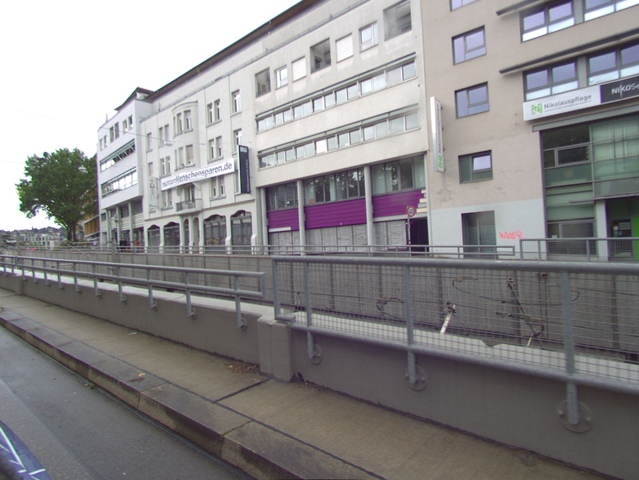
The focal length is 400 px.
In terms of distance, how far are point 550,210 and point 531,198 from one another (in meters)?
1.11

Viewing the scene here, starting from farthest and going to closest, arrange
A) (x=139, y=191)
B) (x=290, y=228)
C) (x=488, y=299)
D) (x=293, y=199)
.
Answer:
(x=139, y=191) > (x=293, y=199) > (x=290, y=228) > (x=488, y=299)

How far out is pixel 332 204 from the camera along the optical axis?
29572 mm

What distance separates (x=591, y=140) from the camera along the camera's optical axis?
747 inches

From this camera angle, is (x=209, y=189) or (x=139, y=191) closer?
(x=209, y=189)

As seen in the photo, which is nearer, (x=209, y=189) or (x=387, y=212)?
(x=387, y=212)

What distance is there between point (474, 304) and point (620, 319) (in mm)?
3090

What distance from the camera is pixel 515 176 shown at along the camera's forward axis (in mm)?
20740

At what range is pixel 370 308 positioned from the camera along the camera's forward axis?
1280 cm

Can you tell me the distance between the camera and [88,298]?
7.19 metres

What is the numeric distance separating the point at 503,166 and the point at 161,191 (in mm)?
35599

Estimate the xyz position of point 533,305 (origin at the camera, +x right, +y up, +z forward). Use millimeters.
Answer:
(5183, -1541, 9635)

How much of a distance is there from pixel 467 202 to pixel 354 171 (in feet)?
29.1

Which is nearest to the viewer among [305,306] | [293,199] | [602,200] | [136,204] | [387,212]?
[305,306]

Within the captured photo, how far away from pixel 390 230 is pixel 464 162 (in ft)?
20.8

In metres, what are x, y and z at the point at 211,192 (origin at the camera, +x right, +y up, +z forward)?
(-10.43, 4.49, 38.59)

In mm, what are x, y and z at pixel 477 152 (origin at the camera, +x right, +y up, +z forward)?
(8745, 4685, 21930)

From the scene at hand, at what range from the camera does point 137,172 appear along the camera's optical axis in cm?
4755

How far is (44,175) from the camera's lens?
221ft

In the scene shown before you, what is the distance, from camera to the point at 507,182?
21.0 m

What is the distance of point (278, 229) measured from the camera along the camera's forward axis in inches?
1319

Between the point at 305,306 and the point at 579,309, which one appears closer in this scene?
the point at 579,309

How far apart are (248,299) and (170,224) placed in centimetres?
3016
